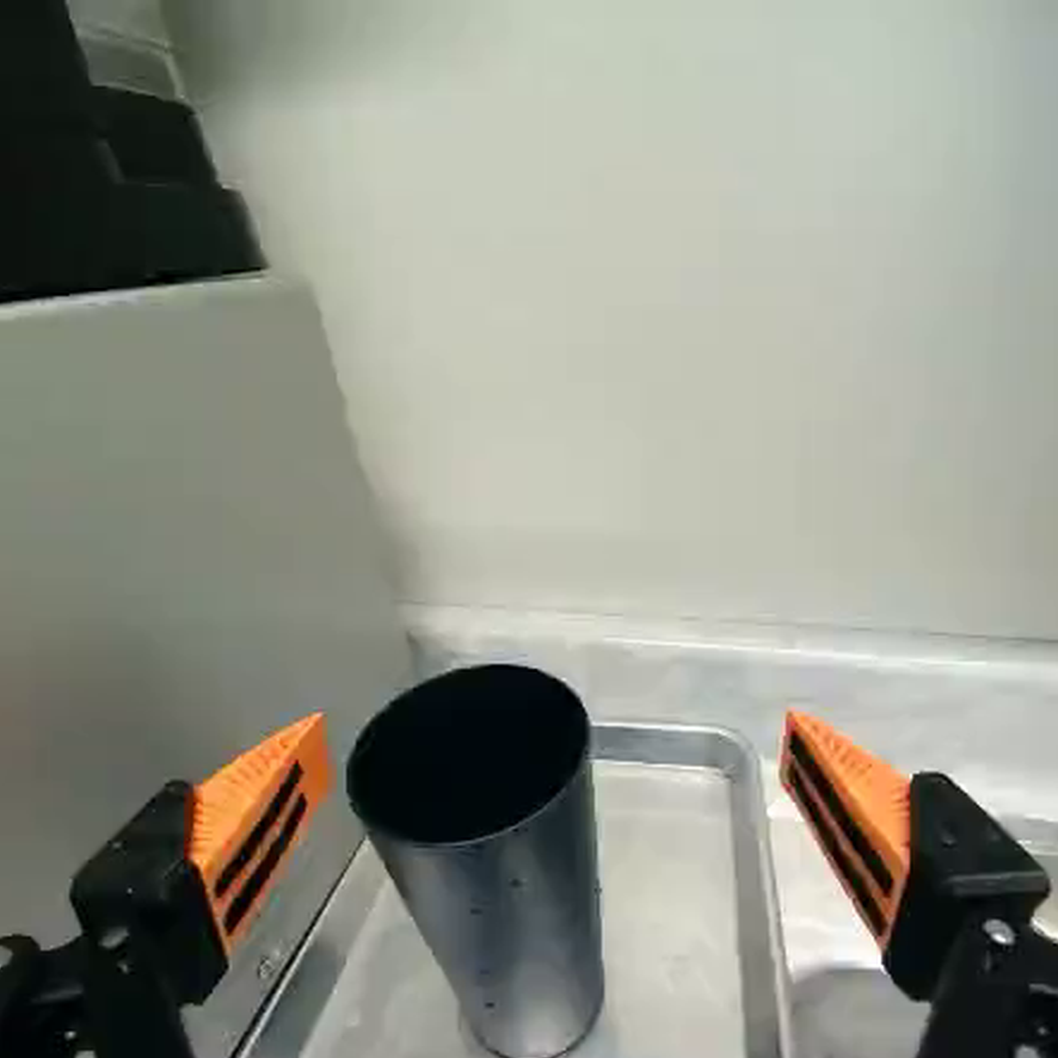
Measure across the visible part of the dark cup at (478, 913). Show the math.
True size ~ 17.4 cm
Opposite edges: (461, 669), (489, 1050)
Size in pixels = sqrt((489 - 461)**2 + (1050 - 669)**2) = 382 px
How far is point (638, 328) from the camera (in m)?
0.315
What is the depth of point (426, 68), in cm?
27.9
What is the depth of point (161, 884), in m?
0.105
